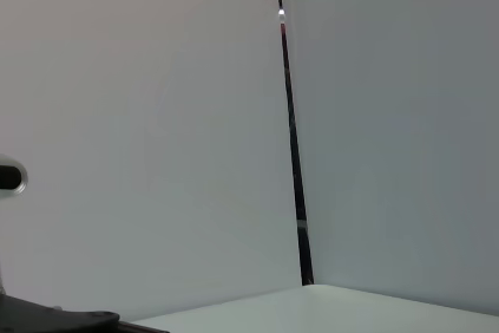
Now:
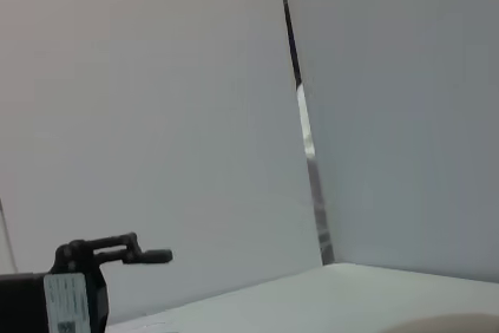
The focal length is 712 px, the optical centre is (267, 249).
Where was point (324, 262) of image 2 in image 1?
[304, 282]
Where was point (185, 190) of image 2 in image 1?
[174, 201]
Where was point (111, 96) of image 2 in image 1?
[109, 103]
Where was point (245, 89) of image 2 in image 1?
[240, 107]
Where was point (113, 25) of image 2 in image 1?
[117, 34]
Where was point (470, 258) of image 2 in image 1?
[449, 286]
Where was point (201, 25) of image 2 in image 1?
[201, 42]
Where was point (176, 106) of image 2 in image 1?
[171, 118]
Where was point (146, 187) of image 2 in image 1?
[136, 195]
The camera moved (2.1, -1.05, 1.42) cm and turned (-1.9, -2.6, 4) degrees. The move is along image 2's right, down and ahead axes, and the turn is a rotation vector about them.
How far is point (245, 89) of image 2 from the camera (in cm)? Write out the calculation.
Same point in image 1: (240, 107)
Lens distortion: small
With the camera's turn undone = (240, 107) rotated by (1.9, 2.6, -4) degrees = (261, 84)
Parallax in x = 261 − 245 = 16 px
Pixels from centre = 261 − 267 = -6 px
Depth = (focal length × move right − pixels from centre × move ahead) ÷ parallax = (712 × 2.1 − (-6) × 1.42) ÷ 16 = (1495.2 − (-8.52)) ÷ 16 = 1503.72 ÷ 16 = 94.0 cm
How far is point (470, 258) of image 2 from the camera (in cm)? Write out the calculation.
Same point in image 1: (449, 286)
Lens distortion: small
With the camera's turn undone = (449, 286) rotated by (1.9, 2.6, -4) degrees = (485, 249)
Parallax in x = 485 − 470 = 15 px
Pixels from centre = 485 − 267 = 218 px
Depth = (focal length × move right − pixels from centre × move ahead) ÷ parallax = (712 × 2.1 − 218 × 1.42) ÷ 15 = (1495.2 − 309.56) ÷ 15 = 1185.64 ÷ 15 = 79.0 cm
